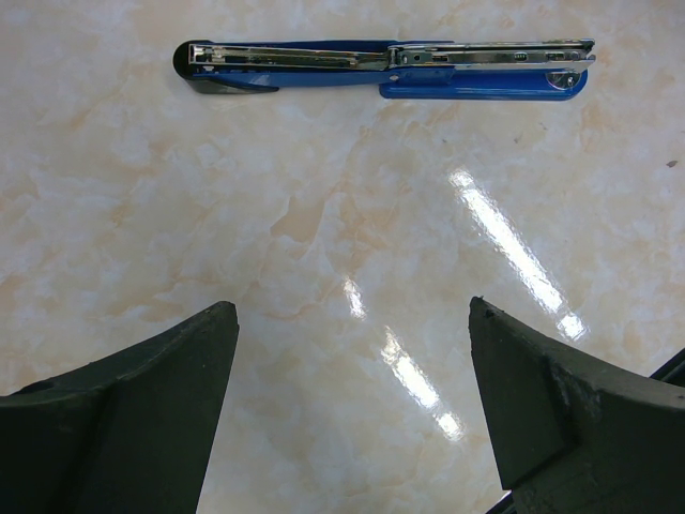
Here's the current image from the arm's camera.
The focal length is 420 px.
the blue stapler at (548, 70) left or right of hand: right
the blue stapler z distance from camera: 0.290 m
